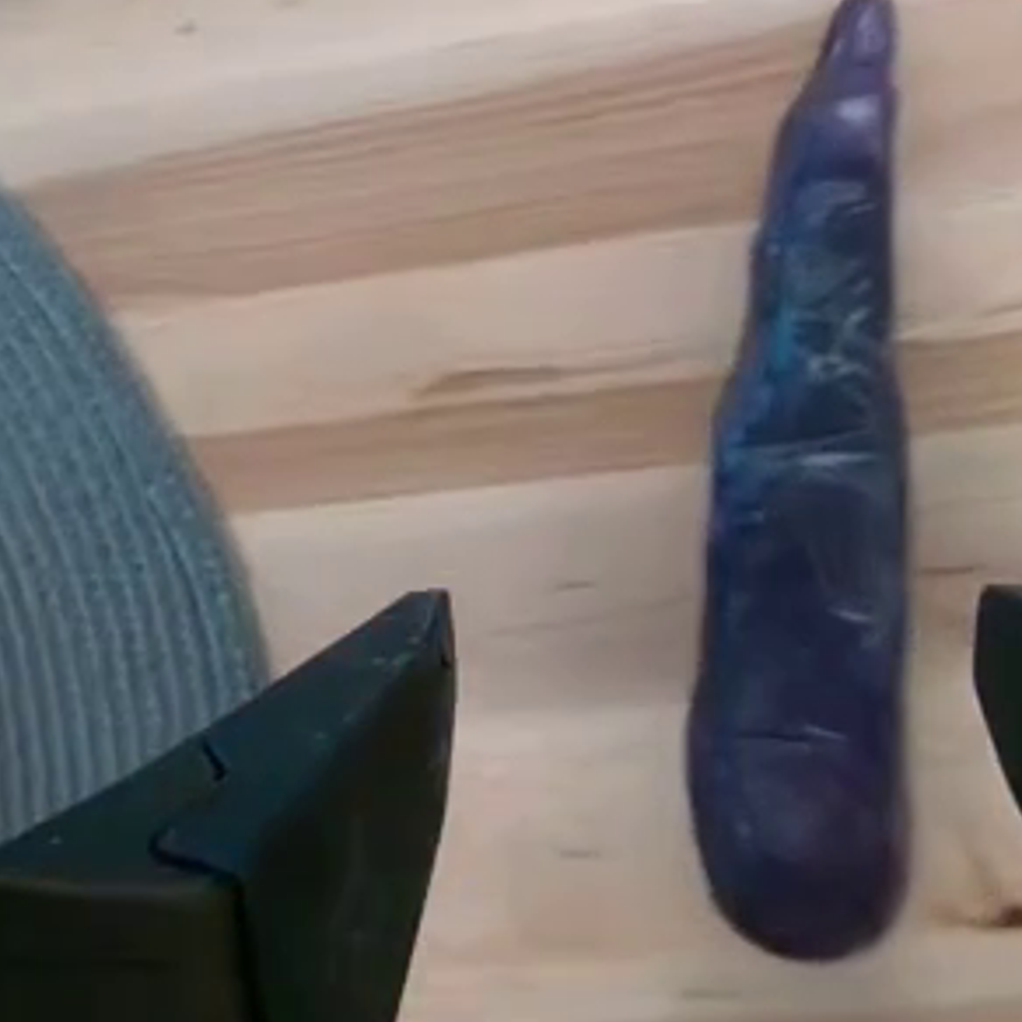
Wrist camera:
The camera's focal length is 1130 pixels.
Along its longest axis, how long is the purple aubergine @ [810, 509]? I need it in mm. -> 149
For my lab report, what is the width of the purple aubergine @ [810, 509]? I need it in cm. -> 3.2
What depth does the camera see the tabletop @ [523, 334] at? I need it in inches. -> 8.8
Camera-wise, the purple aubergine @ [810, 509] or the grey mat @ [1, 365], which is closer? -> purple aubergine
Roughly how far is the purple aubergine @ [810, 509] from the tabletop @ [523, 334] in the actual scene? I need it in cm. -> 7.3
